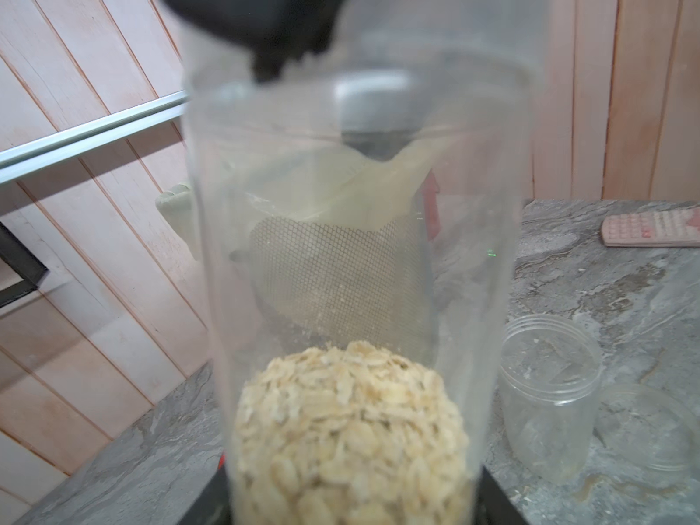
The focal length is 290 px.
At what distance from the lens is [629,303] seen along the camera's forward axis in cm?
33.9

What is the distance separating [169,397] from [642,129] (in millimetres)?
905

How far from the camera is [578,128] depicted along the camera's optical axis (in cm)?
54.0

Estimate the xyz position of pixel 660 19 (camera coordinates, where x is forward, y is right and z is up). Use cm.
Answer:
(42.1, 44.4, 32.4)

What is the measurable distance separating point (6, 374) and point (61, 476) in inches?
6.97

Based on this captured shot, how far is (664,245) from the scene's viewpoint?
38.5 centimetres

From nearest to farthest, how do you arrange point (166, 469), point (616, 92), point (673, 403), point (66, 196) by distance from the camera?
point (673, 403)
point (166, 469)
point (66, 196)
point (616, 92)

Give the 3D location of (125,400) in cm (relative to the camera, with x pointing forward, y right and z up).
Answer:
(51.2, -39.0, -22.6)

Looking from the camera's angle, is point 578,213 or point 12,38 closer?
point 12,38

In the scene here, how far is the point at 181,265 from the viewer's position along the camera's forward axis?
54.4cm

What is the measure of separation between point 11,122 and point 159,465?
0.471 metres

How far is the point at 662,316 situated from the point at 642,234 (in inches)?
5.66

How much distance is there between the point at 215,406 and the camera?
0.449 m

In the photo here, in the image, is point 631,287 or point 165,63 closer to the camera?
point 631,287

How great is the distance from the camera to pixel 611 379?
0.927 feet

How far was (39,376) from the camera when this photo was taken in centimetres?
44.2

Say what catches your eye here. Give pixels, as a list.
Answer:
- loose clear lid (650,427)

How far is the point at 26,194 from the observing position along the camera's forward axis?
415 mm
